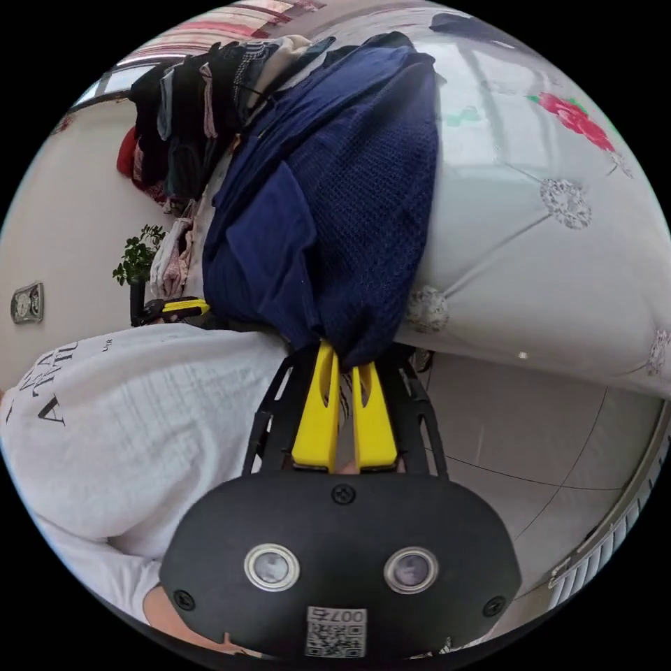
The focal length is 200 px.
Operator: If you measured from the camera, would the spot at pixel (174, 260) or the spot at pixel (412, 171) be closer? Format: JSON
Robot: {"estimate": "spot at pixel (412, 171)"}
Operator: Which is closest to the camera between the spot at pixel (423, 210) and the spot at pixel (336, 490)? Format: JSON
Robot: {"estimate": "spot at pixel (336, 490)"}
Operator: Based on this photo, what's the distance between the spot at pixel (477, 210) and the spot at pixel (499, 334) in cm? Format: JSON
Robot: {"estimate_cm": 8}
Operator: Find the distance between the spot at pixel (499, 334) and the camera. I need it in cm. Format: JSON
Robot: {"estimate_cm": 10}
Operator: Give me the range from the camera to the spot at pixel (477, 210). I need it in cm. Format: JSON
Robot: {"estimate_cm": 9}
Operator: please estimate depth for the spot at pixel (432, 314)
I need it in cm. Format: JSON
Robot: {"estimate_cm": 12}
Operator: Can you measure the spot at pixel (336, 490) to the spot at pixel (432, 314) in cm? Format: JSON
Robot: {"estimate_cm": 12}
